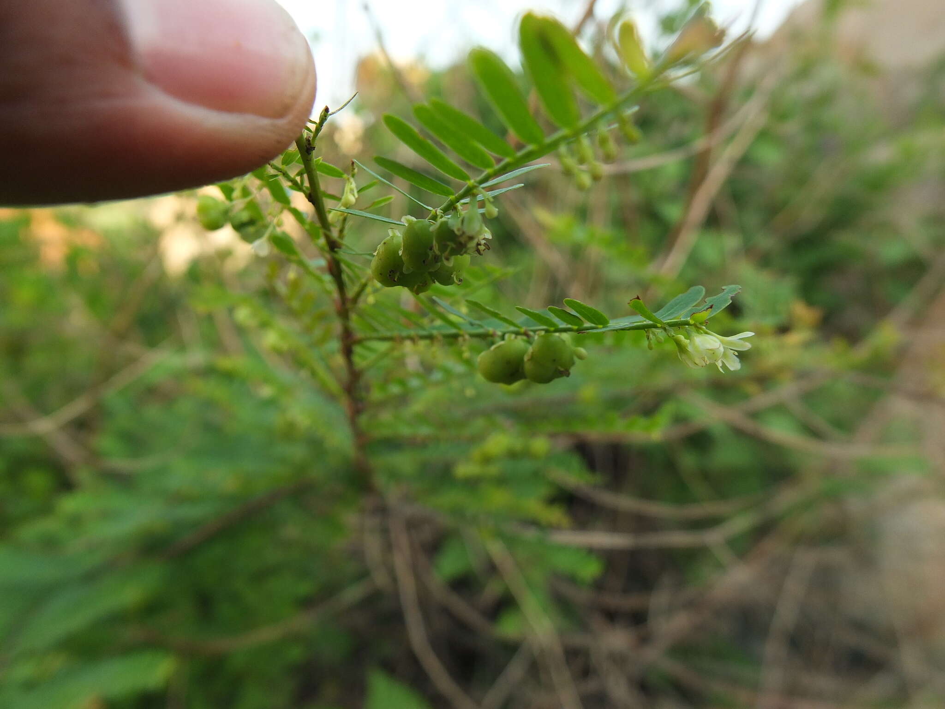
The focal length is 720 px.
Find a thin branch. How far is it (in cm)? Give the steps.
Location: (514, 332)
Opposite edges: (355, 338), (690, 323)
Span in pixels = √((690 − 355)² + (338 − 323)²) = 335 px
Physical span ≈ 3.2 cm
Distance = focal length × physical span ÷ span in pixels = 720 × 3.2 ÷ 335 = 6.9 cm
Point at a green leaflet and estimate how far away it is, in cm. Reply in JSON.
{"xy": [547, 72], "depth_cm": 4.8}
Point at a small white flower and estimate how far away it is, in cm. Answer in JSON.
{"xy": [711, 349], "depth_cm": 5.1}
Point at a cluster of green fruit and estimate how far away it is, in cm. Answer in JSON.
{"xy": [429, 251], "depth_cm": 5.3}
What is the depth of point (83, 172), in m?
0.070
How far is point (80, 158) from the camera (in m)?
0.069
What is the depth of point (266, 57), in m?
0.070
